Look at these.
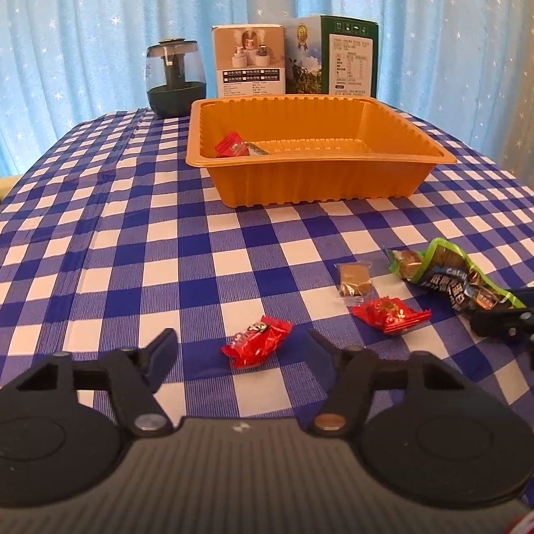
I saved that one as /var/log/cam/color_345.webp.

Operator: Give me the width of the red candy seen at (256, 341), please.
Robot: 2.1 cm.
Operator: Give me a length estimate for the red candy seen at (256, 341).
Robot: 3.9 cm.
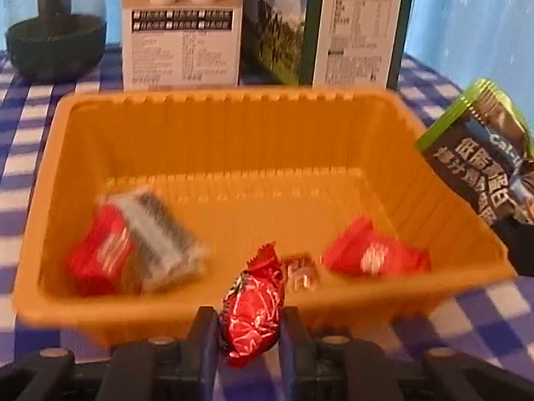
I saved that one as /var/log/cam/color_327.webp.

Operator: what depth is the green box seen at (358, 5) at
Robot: 46.8 cm.
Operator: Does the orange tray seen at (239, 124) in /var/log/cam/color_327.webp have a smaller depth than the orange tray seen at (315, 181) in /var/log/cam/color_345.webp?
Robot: No.
